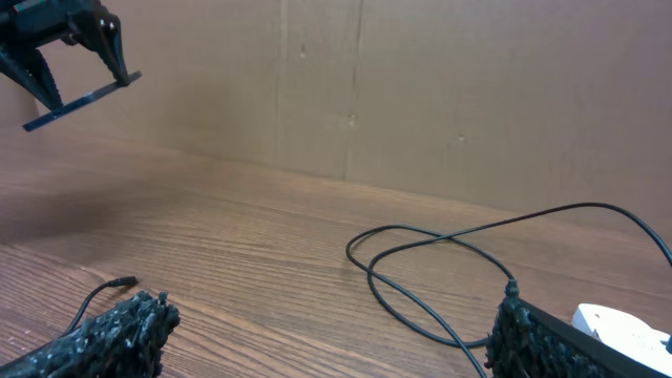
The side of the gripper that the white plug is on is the right.
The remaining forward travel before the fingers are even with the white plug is 6.6 inches.
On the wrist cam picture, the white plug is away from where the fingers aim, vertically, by 7.1 inches down.
